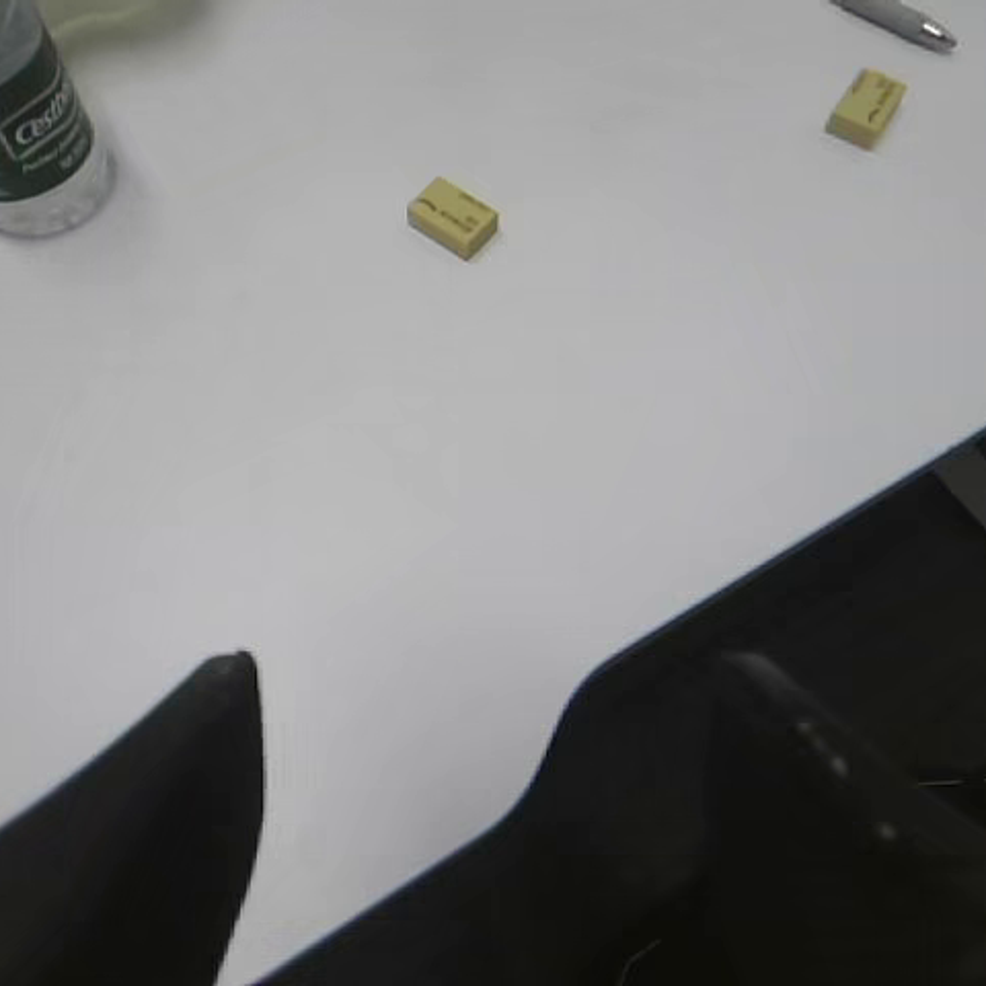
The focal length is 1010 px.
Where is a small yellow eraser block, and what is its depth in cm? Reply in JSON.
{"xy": [446, 214], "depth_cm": 40.1}
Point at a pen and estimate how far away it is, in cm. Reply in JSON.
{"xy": [921, 31], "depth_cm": 45.1}
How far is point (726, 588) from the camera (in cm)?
34.2
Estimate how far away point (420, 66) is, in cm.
45.4
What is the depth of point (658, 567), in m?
0.343
